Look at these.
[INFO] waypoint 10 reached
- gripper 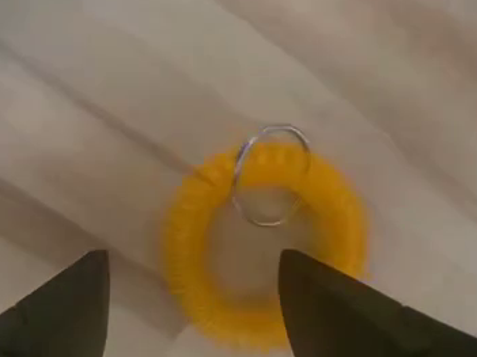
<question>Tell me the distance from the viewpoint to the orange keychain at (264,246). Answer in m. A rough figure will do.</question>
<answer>0.12 m.</answer>
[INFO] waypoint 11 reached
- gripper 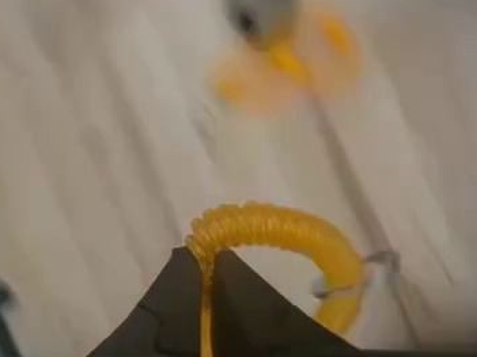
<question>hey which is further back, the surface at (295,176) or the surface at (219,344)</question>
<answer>The surface at (295,176).</answer>
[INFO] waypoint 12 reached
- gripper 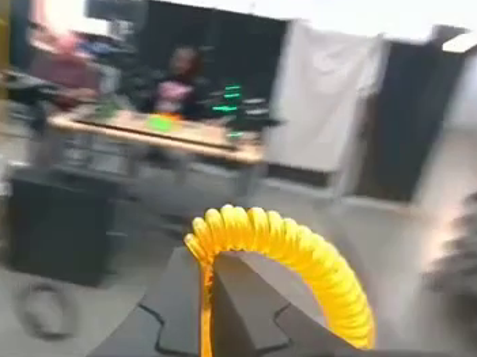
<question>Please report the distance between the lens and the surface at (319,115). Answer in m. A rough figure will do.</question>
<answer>4.71 m.</answer>
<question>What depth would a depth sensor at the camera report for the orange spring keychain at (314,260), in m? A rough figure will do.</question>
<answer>0.10 m.</answer>
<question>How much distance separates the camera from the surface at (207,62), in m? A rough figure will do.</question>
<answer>3.29 m.</answer>
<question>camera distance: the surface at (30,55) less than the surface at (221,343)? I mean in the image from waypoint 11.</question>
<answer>No.</answer>
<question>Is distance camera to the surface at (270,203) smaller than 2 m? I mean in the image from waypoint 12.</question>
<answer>No.</answer>
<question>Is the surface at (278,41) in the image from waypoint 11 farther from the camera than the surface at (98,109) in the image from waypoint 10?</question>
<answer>Yes.</answer>
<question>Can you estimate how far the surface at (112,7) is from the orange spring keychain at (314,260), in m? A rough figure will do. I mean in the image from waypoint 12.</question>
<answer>3.58 m.</answer>
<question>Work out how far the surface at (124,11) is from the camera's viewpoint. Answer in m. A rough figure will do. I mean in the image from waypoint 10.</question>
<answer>0.10 m.</answer>
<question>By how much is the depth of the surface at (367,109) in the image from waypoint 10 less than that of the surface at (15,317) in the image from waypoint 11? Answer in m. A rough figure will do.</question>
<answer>0.27 m.</answer>
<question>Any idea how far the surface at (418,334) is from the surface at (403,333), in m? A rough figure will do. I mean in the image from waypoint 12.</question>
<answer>0.10 m.</answer>
